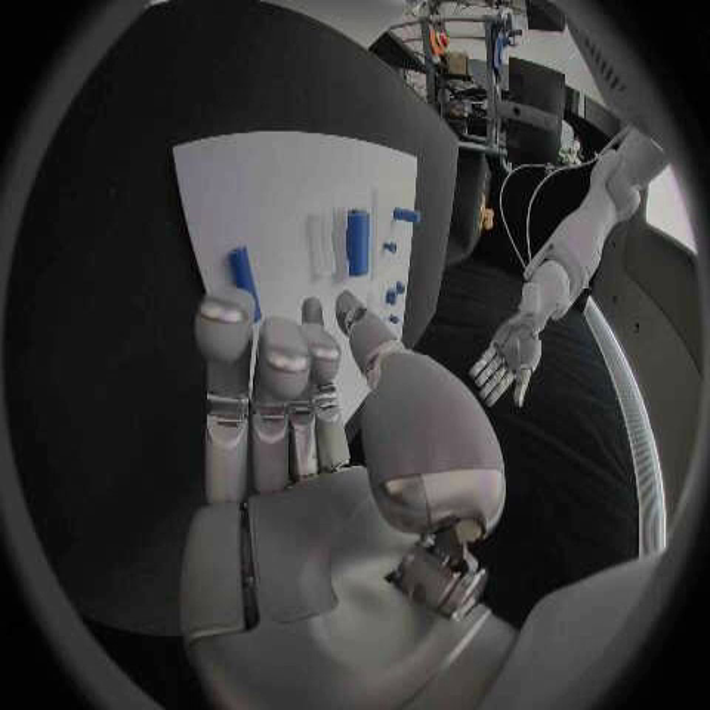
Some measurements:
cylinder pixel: (355,241)
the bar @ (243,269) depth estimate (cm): 12.9
